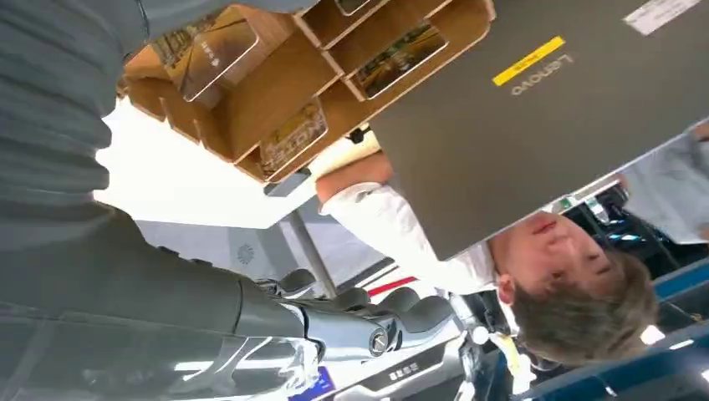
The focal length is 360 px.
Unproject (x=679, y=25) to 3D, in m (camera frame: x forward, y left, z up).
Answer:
(0.334, -0.301, 0.165)

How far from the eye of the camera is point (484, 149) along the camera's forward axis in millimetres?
382

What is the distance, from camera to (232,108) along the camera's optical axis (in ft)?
0.904

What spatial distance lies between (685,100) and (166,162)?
53.0 centimetres

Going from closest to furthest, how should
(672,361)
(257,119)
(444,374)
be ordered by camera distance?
(257,119) → (672,361) → (444,374)

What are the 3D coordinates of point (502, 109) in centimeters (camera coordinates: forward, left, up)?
(39.0, -16.0, 10.1)

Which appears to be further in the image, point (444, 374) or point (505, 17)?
point (444, 374)

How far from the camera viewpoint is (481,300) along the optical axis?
2071 mm

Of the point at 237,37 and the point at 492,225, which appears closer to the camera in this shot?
the point at 237,37

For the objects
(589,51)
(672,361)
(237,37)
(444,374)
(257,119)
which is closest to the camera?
(237,37)

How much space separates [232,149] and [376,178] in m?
0.431

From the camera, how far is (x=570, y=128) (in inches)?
13.66

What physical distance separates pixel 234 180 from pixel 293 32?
12.88 inches

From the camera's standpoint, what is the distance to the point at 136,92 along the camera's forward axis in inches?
8.80

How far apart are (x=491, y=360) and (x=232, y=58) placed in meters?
6.174

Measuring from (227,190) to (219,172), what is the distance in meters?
0.060

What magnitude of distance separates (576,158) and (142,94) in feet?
1.171

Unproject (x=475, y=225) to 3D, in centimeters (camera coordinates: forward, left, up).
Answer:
(35.4, -11.8, -2.3)

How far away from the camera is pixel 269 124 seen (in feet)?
0.846

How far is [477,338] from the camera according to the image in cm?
196.3

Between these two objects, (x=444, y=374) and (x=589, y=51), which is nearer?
(x=589, y=51)

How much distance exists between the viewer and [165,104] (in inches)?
9.44

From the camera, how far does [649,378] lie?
3313 mm
